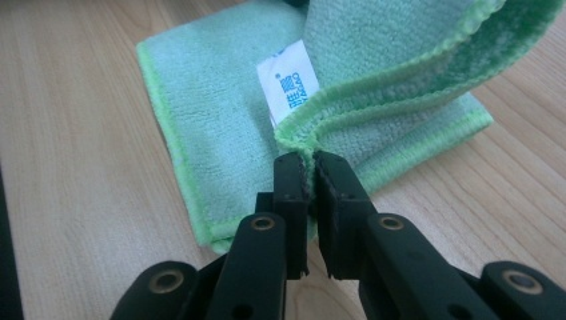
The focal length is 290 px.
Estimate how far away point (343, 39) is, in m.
0.108
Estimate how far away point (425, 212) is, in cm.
11.6
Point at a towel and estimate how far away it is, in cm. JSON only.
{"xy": [402, 55], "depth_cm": 9.6}
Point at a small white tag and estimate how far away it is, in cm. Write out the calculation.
Pixel: (286, 72)
Opposite edges: (264, 92), (314, 73)
Size in pixels = √((314 - 264)² + (92 - 73)²) = 53 px
Physical size ≈ 2.1 cm
Depth = focal length × physical size / size in pixels = 290 × 2.1 / 53 = 11.5 cm
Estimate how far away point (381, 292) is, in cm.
6.1
